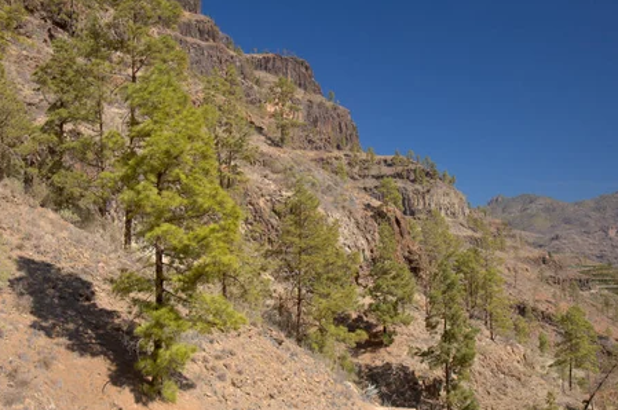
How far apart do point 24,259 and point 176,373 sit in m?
5.67

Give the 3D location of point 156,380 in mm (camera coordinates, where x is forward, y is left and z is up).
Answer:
(11619, 3826, -4398)

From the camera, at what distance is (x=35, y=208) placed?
1703 centimetres

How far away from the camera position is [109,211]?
25500 millimetres

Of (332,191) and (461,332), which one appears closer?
(461,332)

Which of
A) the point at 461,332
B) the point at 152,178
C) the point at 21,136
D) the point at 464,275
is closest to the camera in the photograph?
the point at 152,178

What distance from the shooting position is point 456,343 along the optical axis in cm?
3130

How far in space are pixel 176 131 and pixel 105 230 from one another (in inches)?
450

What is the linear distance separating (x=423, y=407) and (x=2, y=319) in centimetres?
2951

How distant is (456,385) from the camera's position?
3107 cm

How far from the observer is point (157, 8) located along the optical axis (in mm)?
19282

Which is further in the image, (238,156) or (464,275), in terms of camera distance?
(464,275)

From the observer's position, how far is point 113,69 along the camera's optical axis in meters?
20.6

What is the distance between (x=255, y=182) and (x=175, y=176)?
3052 cm

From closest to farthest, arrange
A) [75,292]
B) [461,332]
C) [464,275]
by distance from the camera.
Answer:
1. [75,292]
2. [461,332]
3. [464,275]

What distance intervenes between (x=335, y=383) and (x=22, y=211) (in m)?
12.8

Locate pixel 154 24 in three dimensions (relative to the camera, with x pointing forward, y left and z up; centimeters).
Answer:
(2000, 662, 777)

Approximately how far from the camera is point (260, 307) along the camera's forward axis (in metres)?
24.9

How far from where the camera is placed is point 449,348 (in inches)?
1221

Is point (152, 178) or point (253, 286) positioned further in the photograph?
point (253, 286)

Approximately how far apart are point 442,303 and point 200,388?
79.6 feet

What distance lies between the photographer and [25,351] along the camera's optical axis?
10674mm

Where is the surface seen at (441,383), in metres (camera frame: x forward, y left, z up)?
(35.48, -10.12, -13.66)
